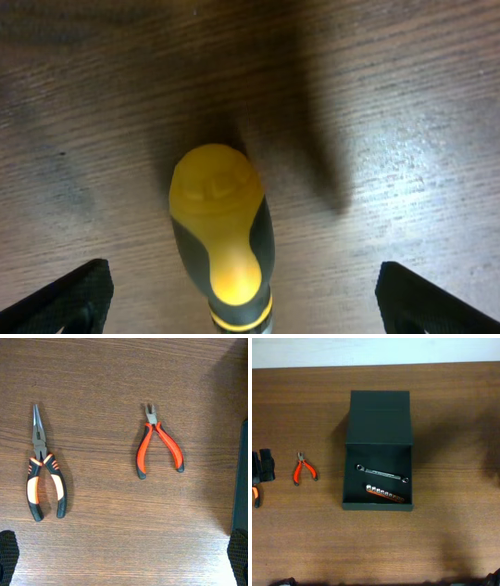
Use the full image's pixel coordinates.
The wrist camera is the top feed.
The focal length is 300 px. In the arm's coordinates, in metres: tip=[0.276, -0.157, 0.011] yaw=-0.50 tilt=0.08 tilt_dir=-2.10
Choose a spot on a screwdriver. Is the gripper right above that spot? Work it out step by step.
Screwdriver: at (217, 213)
Spot straight below the gripper: (242, 276)
Gap right in the image: about -0.007 m
Gap up in the image: about 0.027 m
Image right, in the arm's axes = (cos(yaw), sin(yaw)) = (cos(-0.50), sin(-0.50)) = (0.878, -0.479)
Image up, in the arm's axes = (-sin(yaw), cos(yaw)) = (0.479, 0.878)
Move = gap right * image right + gap up * image up = -0.007 * (0.878, -0.479) + 0.027 * (0.479, 0.878) = (0.007, 0.027) m
Target = tip + move = (0.276, -0.157) + (0.007, 0.027) = (0.283, -0.130) m
Length of the move = sqrt(0.007^2 + 0.027^2) = 0.028 m
Lined up (within 0.02 m)? 0.028 >= 0.02, so no
